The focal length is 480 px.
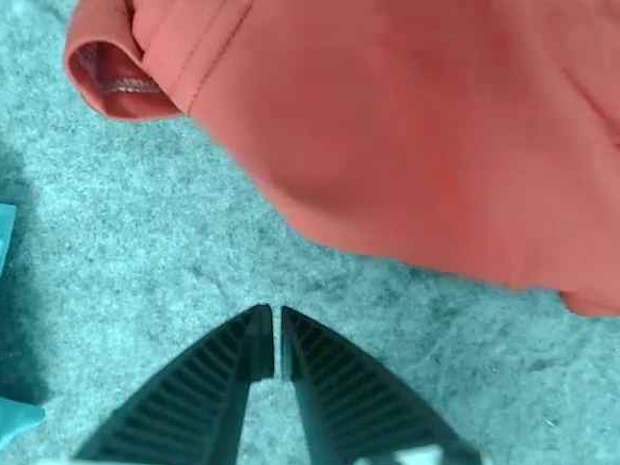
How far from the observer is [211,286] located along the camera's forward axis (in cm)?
19.6

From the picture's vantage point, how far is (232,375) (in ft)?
0.333

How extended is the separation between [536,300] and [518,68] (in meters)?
0.094

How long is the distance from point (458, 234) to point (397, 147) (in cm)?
3.7

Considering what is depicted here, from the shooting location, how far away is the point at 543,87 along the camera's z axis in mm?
161

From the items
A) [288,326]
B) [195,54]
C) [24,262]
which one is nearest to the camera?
[288,326]

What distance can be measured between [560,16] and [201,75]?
0.385 ft

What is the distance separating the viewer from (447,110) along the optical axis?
6.43 inches

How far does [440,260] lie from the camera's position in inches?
6.68

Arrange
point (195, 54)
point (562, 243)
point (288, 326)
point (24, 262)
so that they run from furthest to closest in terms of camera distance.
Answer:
point (24, 262) → point (562, 243) → point (195, 54) → point (288, 326)

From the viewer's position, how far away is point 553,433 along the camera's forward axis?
21.5 centimetres

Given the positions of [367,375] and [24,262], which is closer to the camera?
[367,375]

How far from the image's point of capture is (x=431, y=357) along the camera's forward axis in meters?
0.205

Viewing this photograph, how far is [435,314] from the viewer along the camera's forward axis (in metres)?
0.201

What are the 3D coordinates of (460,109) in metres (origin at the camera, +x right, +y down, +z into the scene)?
(0.050, -0.041, 0.163)

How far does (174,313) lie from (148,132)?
73 millimetres

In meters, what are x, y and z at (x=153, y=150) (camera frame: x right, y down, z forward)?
(-0.060, -0.031, 0.183)

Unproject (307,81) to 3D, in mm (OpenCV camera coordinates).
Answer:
(-1, -49, 156)

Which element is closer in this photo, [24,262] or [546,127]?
[546,127]

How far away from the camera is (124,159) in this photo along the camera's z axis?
0.184m

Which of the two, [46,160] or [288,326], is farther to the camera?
[46,160]

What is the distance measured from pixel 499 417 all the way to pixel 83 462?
0.188 metres

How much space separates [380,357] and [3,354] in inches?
6.27
